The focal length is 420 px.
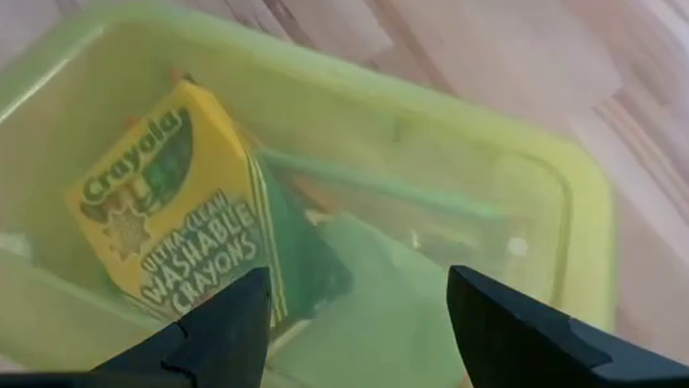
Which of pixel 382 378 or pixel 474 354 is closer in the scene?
pixel 474 354

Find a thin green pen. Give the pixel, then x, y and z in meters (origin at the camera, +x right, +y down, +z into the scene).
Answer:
[382, 183], at (0.020, -0.005, 0.221)

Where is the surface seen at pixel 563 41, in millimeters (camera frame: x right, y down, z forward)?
(115, -80, 231)

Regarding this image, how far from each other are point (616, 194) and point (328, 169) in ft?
0.47

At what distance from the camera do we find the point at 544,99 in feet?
0.73

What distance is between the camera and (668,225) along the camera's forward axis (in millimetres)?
208

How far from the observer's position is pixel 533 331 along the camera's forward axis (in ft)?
0.23

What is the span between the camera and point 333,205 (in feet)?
0.72

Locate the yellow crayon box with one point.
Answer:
(172, 210)

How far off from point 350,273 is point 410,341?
1.65 inches

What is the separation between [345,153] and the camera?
0.739 ft

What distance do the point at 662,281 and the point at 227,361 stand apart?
0.21 meters

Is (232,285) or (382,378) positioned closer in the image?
(232,285)

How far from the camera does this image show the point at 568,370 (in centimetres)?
6.2

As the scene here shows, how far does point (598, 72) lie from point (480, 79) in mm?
61

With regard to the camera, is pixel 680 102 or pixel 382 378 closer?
pixel 382 378

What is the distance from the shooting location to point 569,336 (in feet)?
0.23

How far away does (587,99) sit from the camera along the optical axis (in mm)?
223

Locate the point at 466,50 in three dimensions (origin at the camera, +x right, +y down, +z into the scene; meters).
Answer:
(0.064, -0.075, 0.229)
